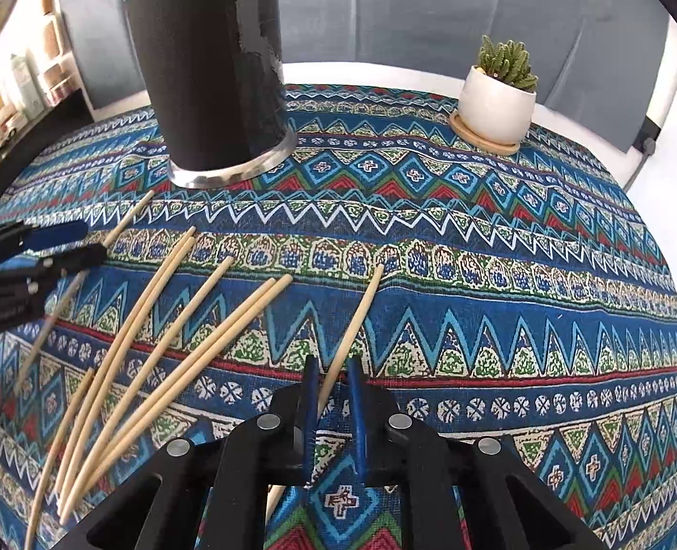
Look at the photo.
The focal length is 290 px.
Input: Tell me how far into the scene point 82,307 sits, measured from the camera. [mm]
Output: around 140 millimeters
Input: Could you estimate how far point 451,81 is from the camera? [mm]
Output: around 375 millimeters
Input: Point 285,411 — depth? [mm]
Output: around 81 millimeters
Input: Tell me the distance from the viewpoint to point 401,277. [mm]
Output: around 157 millimeters
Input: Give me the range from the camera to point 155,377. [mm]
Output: around 120 millimeters
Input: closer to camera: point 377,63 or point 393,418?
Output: point 393,418
